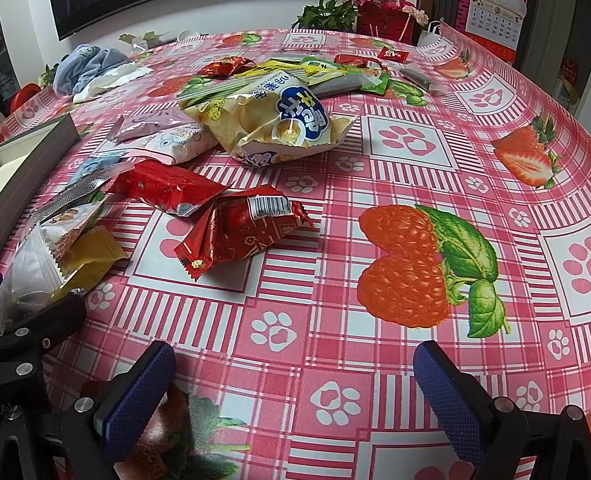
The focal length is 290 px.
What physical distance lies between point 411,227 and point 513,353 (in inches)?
3.51

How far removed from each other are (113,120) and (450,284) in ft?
1.191

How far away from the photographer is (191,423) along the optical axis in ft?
0.303

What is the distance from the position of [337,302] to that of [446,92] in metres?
0.322

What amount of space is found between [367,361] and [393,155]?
151 millimetres

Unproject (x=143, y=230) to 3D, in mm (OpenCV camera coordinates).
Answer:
(-91, -7, 156)

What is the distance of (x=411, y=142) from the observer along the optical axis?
213 mm

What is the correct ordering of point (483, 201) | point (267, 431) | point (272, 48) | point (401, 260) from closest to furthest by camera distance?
point (267, 431) → point (401, 260) → point (483, 201) → point (272, 48)

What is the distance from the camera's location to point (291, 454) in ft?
0.281

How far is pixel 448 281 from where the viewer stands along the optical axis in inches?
5.17

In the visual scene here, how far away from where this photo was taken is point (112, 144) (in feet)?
0.756

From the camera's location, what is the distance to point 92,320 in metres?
0.119

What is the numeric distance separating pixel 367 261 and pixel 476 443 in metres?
0.100

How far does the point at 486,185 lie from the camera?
0.181 metres

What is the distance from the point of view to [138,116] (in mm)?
234

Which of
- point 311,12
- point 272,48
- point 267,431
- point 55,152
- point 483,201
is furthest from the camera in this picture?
point 311,12

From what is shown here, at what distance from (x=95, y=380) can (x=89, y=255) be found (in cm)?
6.7

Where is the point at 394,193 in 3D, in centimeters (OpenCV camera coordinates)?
(6.1, -2.9, 17.2)

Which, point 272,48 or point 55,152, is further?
point 272,48

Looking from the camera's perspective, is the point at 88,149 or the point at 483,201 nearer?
the point at 483,201

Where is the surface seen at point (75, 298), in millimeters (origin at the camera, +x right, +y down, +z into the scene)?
(-112, 27, 114)

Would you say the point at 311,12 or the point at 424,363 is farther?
the point at 311,12

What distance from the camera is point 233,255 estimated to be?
0.134 metres
